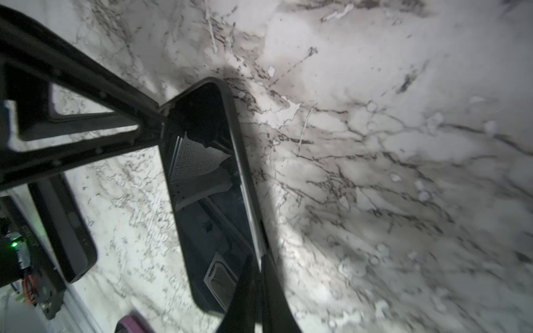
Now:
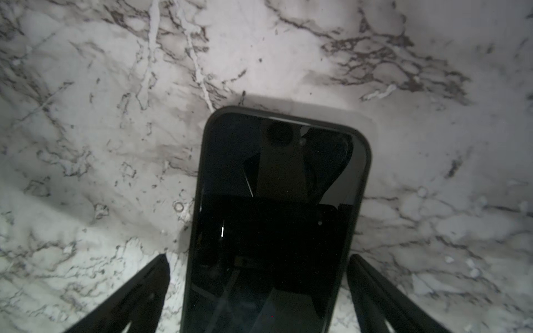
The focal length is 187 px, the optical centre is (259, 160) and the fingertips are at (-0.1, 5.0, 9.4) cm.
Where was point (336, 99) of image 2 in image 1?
[300, 22]
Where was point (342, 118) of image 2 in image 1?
[304, 38]
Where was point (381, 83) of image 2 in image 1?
[339, 4]
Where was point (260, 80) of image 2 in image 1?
[246, 12]
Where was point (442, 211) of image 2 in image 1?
[391, 127]
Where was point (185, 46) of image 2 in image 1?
out of view
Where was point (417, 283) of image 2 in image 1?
[361, 197]
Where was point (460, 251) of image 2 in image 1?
[409, 171]
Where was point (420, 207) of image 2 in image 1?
[369, 122]
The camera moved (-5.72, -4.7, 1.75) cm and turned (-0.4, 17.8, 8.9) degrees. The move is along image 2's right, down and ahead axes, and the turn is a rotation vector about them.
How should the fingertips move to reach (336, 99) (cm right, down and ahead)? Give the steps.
Match in image 1: (300, 22)
Lens distortion: small
With the camera's turn undone = (300, 22) rotated by (0.4, -17.8, -8.9) degrees = (220, 20)
Parallax in x = 220 - 336 = -116 px
Pixels from centre = 220 - 259 = -39 px
Depth = (focal length * move right - pixels from centre * move ahead) / parallax = (187 * (-5.72) - (-39) * 1.75) / (-116) = (-1069.64 - (-68.25)) / (-116) = -1001.39 / (-116) = 8.6 cm
Right of the camera = (x - centre x) * depth / focal length = (336 - 259) * 8.6 / 187 = 3.5 cm
Down from the camera = (y - centre y) * depth / focal length = (99 - 160) * 8.6 / 187 = -2.8 cm
From the fingertips = (right, down, depth) - fingertips = (3.5, -2.8, 8.6) - (-0.1, 5.0, 9.4) = (3.6, -7.8, -0.8) cm
If I closed now, would that point be between the fingertips? no
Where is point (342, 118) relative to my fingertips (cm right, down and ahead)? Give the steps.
Match in image 1: (304, 38)
Lens distortion: small
With the camera's turn undone = (304, 38) rotated by (0.4, -17.8, -8.9) degrees = (226, 36)
Parallax in x = 226 - 342 = -116 px
Pixels from centre = 226 - 259 = -33 px
Depth = (focal length * move right - pixels from centre * move ahead) / parallax = (187 * (-5.72) - (-33) * 1.75) / (-116) = (-1069.64 - (-57.75)) / (-116) = -1011.89 / (-116) = 8.7 cm
Right of the camera = (x - centre x) * depth / focal length = (342 - 259) * 8.7 / 187 = 3.9 cm
Down from the camera = (y - centre y) * depth / focal length = (118 - 160) * 8.7 / 187 = -2.0 cm
From the fingertips = (right, down, depth) - fingertips = (3.9, -2.0, 8.7) - (-0.1, 5.0, 9.4) = (4.0, -7.0, -0.7) cm
If I closed now, would that point be between the fingertips? no
